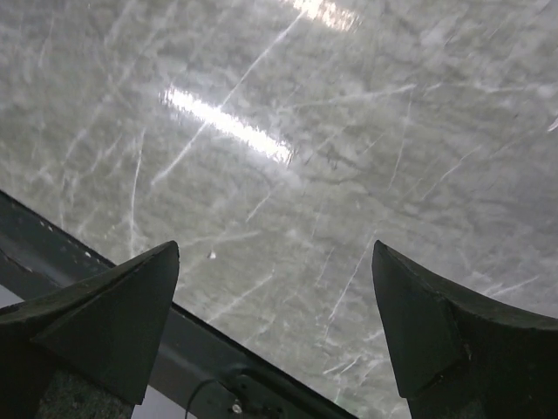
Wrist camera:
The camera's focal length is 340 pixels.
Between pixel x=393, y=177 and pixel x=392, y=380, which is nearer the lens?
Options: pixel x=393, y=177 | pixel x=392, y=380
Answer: pixel x=393, y=177
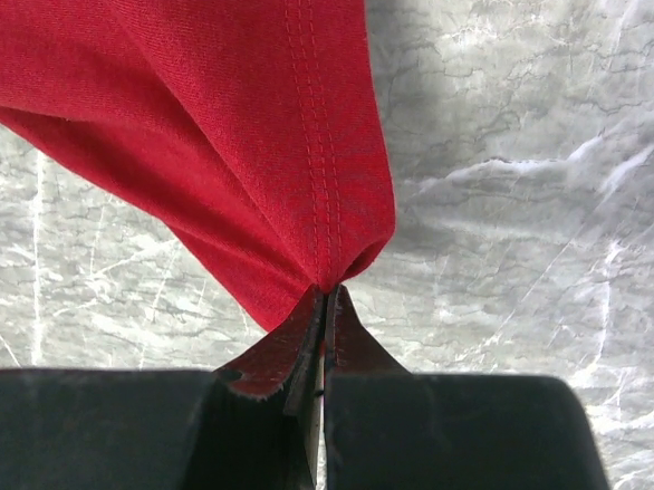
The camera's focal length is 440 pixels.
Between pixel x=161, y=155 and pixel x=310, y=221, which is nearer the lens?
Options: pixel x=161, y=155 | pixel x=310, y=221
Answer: pixel x=310, y=221
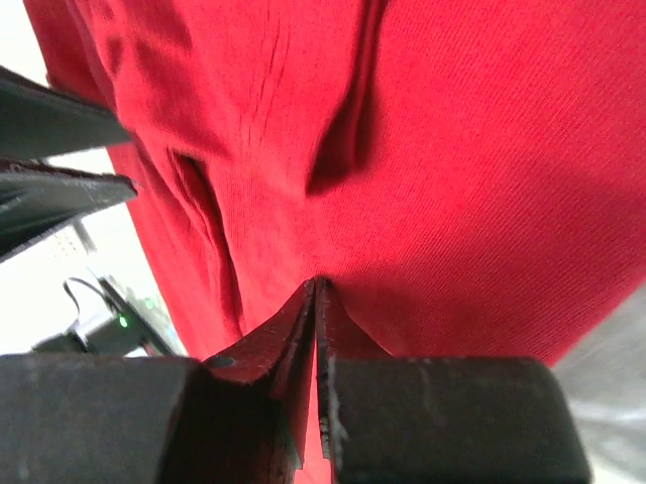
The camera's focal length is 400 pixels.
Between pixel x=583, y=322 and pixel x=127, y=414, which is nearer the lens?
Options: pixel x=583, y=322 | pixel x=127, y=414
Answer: pixel x=127, y=414
